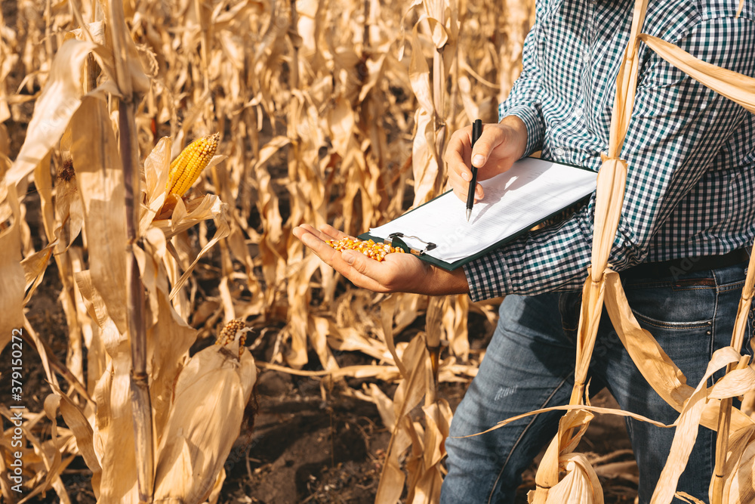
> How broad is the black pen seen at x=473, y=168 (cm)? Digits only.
0.8
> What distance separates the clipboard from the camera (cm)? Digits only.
94.3
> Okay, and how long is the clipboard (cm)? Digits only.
29.1
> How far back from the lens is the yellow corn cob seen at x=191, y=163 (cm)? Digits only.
97.9
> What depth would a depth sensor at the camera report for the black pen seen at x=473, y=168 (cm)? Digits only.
99.6
